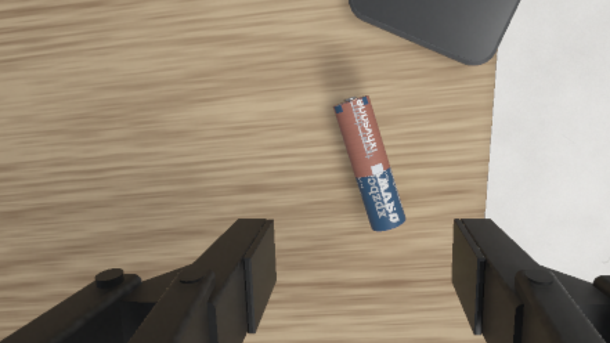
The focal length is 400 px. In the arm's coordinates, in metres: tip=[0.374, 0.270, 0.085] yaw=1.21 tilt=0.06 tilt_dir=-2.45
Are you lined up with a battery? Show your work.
Battery: pixel (370, 163)
Going straight down, the gripper lands at: (372, 176)
Offset right in the picture ≈ -0.001 m
Offset up in the picture ≈ 0.006 m
Picture right, in the arm's axes = (cos(yaw), sin(yaw)) = (cos(1.21), sin(1.21)) = (0.353, 0.936)
Picture up, in the arm's axes = (-sin(yaw), cos(yaw)) = (-0.936, 0.353)
Move = offset right × picture right + offset up × picture up = -0.001 × (0.353, 0.936) + 0.006 × (-0.936, 0.353) = (-0.006, 0.001) m
Goal = tip + move = (0.374, 0.270) + (-0.006, 0.001) = (0.368, 0.271) m
Length of the move = √((-0.006)² + 0.001²) = 0.006 m
Lined up (within 0.02 m)? 0.006 < 0.02, so yes
